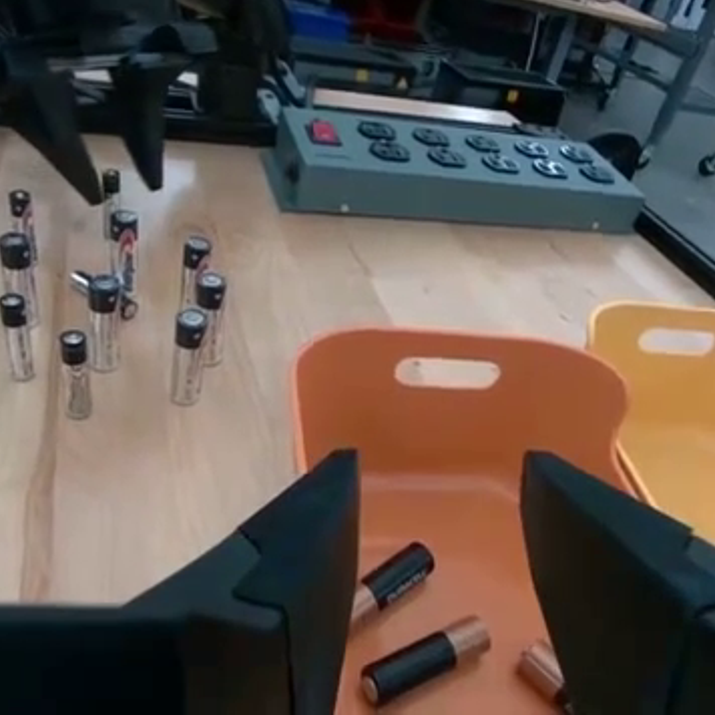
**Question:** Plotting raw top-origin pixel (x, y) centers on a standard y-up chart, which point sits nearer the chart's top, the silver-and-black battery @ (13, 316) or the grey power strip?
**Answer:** the silver-and-black battery

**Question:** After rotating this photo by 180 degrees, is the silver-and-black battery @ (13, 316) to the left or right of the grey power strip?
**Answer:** right

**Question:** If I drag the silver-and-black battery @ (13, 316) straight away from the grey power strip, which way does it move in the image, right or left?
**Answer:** left

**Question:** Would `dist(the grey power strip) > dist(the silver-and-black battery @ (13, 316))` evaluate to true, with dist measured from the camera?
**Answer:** yes

